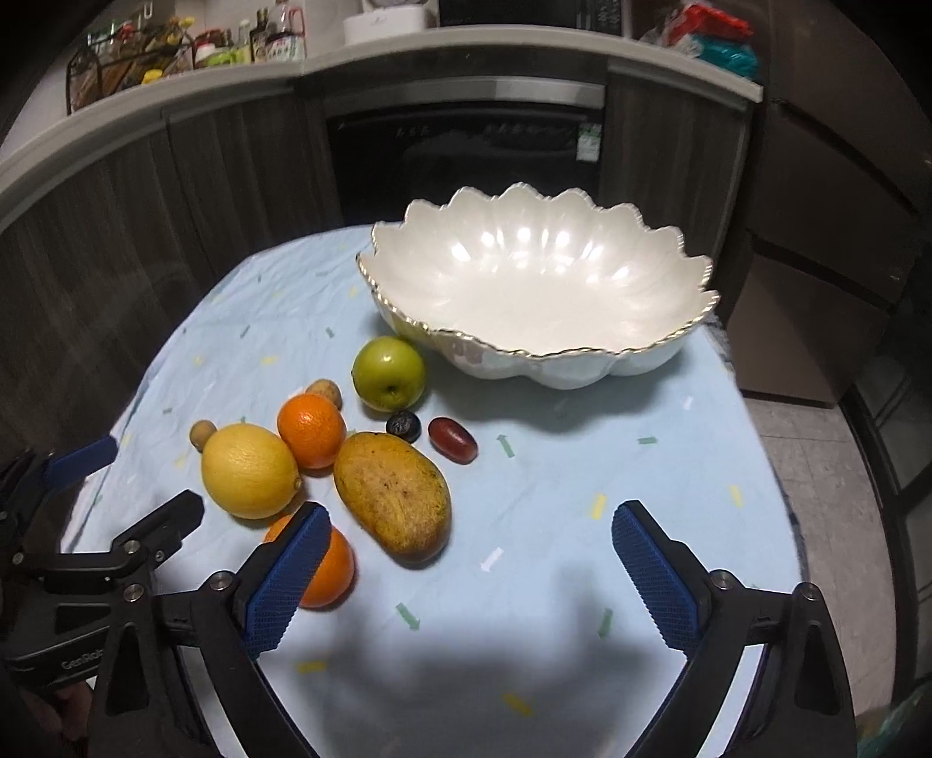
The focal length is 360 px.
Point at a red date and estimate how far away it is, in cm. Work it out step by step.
Location: (448, 435)
Opposite edges: (430, 421), (474, 458)
Span in the image = sqrt((474 - 430)^2 + (458 - 421)^2) = 57 px
Real span: about 3.4 cm
Depth = focal length * real span / span in the image = 360 * 3.4 / 57 = 21.5 cm
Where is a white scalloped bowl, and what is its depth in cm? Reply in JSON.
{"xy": [561, 290], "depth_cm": 31.7}
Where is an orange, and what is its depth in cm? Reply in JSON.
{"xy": [312, 427], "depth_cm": 18.6}
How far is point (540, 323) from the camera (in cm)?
28.2
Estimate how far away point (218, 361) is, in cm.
27.6
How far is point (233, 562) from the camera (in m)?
0.161
